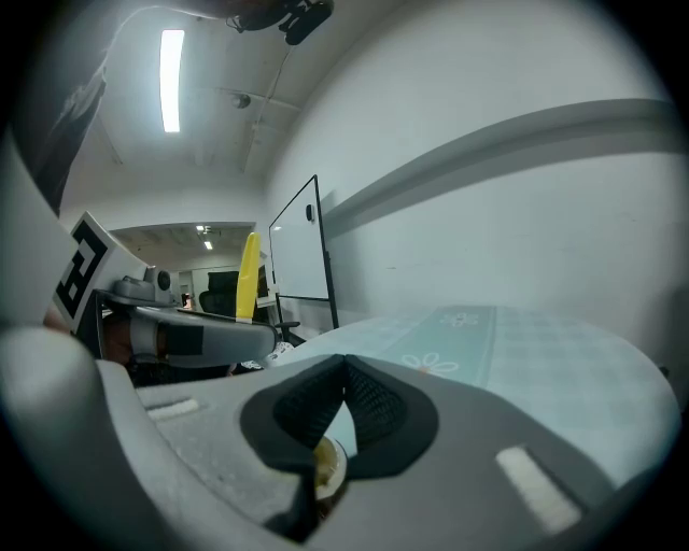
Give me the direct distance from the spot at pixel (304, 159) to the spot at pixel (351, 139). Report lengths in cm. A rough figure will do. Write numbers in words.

eighty centimetres

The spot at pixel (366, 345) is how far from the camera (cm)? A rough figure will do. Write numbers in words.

fifty-two centimetres

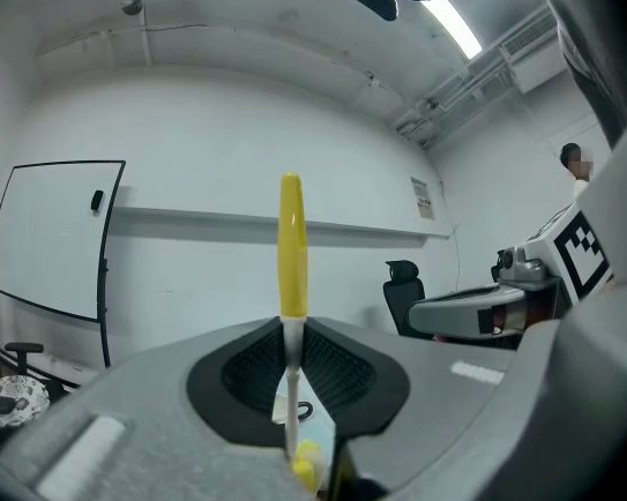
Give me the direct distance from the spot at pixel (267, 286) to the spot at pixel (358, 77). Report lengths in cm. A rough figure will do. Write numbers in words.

two hundred fifty-eight centimetres

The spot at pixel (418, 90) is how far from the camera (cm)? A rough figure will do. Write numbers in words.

one hundred sixty-nine centimetres

